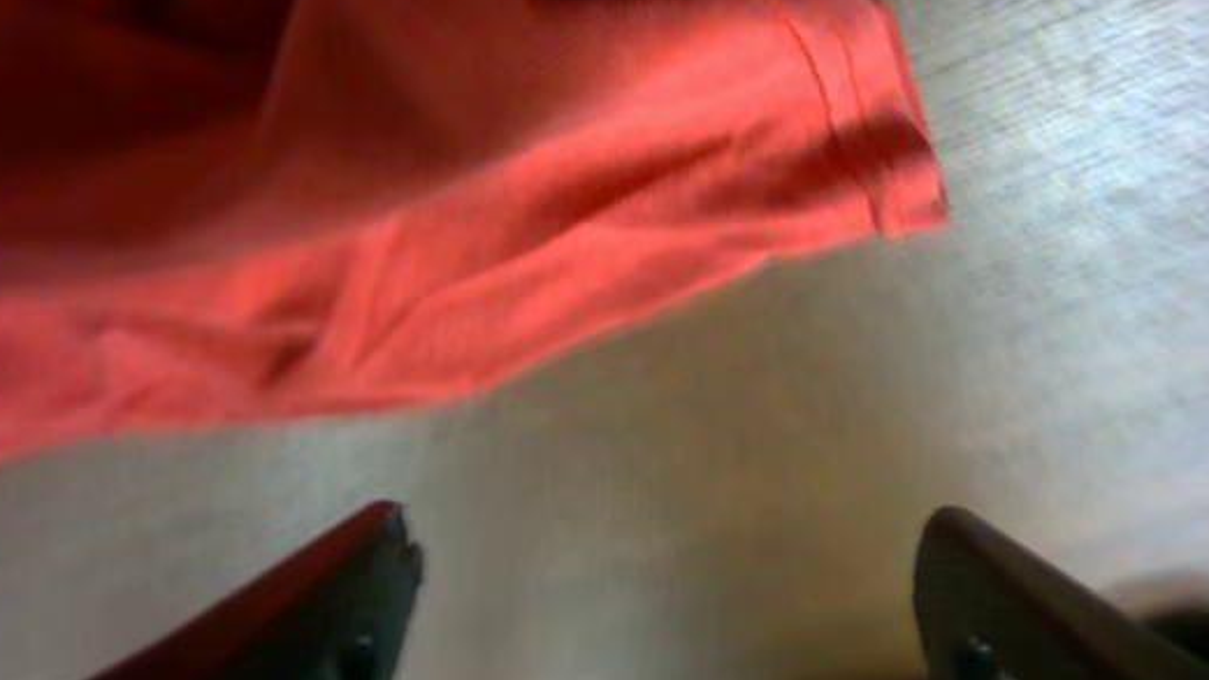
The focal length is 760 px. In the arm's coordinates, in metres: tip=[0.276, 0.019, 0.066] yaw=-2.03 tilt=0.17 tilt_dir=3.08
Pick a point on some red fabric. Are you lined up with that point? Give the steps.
Red fabric: pixel (384, 107)
Spot straight below the gripper: (643, 249)
Error right in the image ≈ -0.034 m
Error up in the image ≈ 0.046 m
Image right, in the arm's axes = (cos(yaw), sin(yaw)) = (cos(-2.03), sin(-2.03)) = (-0.443, -0.896)
Image up, in the arm's axes = (-sin(yaw), cos(yaw)) = (0.896, -0.443)
Move = error right · image right + error up · image up = -0.034 · (-0.443, -0.896) + 0.046 · (0.896, -0.443) = (0.056, 0.010) m
Target = tip + move = (0.276, 0.019) + (0.056, 0.010) = (0.332, 0.029) m
Distance to move = √(0.056² + 0.010²) = 0.057 m
Lined up (within 0.02 m)? 0.057 ≥ 0.02, so no
